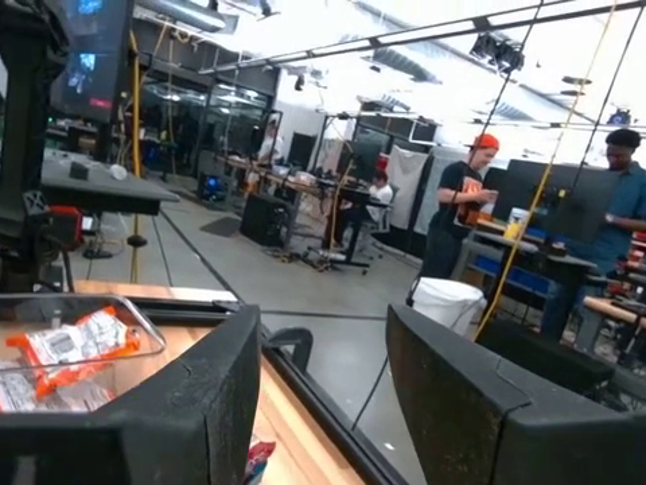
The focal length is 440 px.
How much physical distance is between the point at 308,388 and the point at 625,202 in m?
2.635

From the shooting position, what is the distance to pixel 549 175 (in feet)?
8.373

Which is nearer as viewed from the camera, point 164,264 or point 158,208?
point 158,208

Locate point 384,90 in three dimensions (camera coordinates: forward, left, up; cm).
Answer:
(527.7, -71.6, 180.6)

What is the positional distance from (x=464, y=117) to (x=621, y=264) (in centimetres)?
295.1

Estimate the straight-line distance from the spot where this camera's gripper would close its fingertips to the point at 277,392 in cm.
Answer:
53.2

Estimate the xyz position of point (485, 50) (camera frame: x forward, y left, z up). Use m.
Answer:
(4.406, -1.578, 1.881)

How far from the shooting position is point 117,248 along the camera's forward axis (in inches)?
126.95

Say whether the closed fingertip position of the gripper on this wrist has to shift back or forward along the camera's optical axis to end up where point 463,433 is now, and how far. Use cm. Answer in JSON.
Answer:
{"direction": "back", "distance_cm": 3.8}

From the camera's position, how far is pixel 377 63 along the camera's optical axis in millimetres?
5148

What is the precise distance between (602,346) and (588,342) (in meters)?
0.133

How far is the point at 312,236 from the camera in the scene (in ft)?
15.150

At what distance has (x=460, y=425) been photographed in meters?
0.071

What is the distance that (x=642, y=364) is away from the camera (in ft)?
7.848

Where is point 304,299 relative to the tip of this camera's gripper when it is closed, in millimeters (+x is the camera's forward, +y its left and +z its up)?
(3295, 151, -427)

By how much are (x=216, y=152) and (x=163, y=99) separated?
0.870 meters

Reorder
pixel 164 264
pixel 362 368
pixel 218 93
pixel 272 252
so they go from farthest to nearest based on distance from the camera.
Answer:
pixel 218 93 > pixel 272 252 > pixel 164 264 > pixel 362 368

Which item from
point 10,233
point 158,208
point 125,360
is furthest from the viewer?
point 158,208

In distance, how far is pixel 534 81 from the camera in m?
4.631

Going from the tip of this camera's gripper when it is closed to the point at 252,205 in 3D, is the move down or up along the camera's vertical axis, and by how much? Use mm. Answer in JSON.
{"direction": "up", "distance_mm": 436}

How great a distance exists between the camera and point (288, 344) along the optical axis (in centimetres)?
71.5

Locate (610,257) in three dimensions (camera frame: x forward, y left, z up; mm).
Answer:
(2616, -1634, -89)

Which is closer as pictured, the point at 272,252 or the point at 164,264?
the point at 164,264

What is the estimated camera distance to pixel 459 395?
0.234 feet

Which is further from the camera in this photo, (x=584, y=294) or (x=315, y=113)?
(x=315, y=113)

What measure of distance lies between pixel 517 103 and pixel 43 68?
500.9 cm

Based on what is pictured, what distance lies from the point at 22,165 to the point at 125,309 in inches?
9.45
